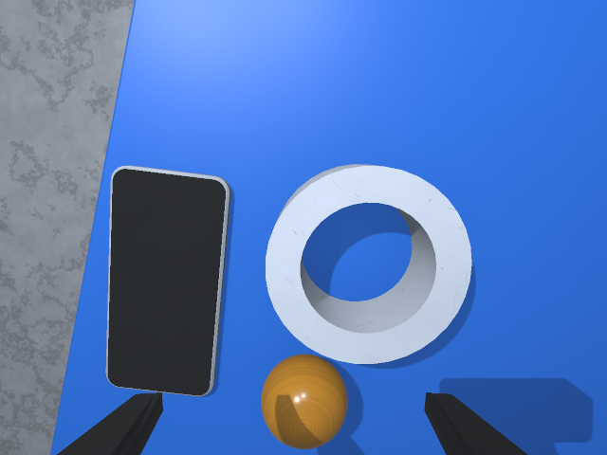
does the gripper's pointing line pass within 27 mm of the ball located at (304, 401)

No

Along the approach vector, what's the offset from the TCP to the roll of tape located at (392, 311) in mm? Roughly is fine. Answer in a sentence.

The forward distance from the fingertips along the gripper's pointing direction to the roll of tape located at (392, 311) is 107 mm.

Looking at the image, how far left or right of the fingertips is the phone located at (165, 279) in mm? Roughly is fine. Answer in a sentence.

The lateral move that lines the hand up with the phone located at (165, 279) is 88 mm to the left.

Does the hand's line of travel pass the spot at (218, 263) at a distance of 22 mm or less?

No

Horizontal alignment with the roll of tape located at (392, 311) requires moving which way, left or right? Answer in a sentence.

Horizontally, the roll of tape located at (392, 311) is offset from the gripper to the right.

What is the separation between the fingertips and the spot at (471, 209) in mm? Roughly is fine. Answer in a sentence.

The distance from the fingertips to the spot at (471, 209) is 185 mm.

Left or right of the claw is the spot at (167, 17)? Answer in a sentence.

The lateral correction needed for the spot at (167, 17) is to the left.

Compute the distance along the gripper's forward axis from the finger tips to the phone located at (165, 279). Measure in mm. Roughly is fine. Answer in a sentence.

In the pointing direction, the distance still to close between the jaws and the phone located at (165, 279) is 132 mm.

